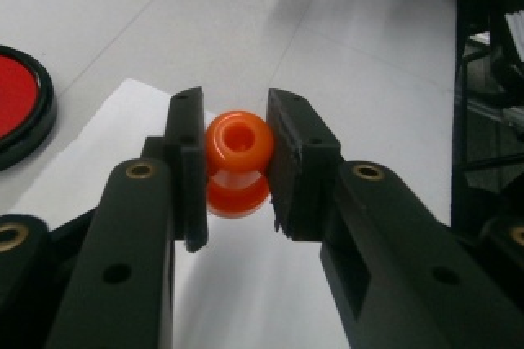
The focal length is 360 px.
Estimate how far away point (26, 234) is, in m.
0.058
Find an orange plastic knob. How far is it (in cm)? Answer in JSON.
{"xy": [237, 132], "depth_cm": 9.8}
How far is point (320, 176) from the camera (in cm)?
8.0
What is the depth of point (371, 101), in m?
0.209
